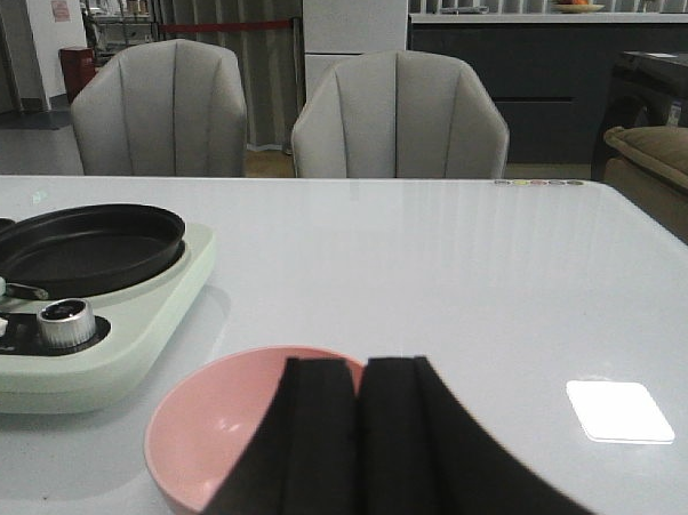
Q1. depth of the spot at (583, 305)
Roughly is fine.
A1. about 547 mm

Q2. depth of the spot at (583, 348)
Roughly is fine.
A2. about 478 mm

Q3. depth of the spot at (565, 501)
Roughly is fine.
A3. about 69 mm

